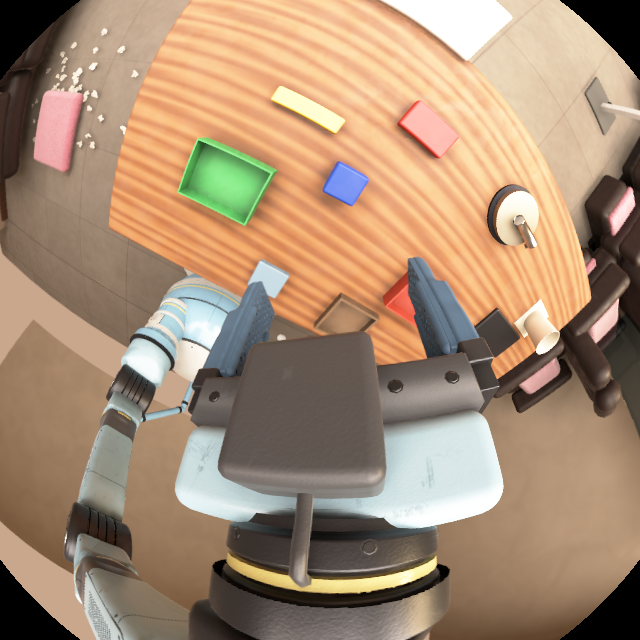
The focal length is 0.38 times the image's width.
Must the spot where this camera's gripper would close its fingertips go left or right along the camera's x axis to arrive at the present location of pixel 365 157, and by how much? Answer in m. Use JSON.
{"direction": "right", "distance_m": 0.063}

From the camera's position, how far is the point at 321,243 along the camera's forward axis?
1.433 feet

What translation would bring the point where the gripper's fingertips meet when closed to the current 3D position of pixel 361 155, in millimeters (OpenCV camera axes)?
(57, -244, 167)

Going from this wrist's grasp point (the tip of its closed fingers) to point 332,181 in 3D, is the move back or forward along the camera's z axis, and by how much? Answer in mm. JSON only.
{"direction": "forward", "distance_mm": 163}

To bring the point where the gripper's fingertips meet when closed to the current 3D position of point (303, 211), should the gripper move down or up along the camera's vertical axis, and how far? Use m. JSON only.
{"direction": "up", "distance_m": 0.170}

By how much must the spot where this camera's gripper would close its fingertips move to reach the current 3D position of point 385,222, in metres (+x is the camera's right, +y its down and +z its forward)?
(0.108, -0.154, 0.244)

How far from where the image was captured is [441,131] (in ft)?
0.857

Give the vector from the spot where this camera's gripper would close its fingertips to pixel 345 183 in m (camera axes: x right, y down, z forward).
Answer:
(0.028, -0.182, 0.164)

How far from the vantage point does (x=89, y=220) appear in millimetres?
1101

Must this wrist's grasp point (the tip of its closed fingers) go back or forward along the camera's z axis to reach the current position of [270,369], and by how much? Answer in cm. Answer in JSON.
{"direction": "back", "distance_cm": 10.4}

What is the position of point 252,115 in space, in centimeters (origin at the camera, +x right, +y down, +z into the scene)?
(-10.8, -32.9, 27.8)

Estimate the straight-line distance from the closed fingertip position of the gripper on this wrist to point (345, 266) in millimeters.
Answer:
325

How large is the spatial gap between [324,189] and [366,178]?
0.066 meters

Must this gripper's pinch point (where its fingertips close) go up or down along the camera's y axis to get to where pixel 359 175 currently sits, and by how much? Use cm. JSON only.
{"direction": "up", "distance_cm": 19.2}

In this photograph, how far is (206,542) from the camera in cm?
195.3

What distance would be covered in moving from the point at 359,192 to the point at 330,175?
0.051m

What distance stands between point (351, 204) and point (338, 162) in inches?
2.75

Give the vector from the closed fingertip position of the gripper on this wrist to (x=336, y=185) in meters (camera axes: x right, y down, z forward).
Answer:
(0.014, -0.180, 0.167)

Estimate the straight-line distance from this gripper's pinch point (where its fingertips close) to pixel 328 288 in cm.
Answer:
35.1

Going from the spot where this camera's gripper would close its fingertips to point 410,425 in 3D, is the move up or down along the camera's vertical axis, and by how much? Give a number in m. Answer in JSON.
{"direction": "down", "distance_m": 0.050}
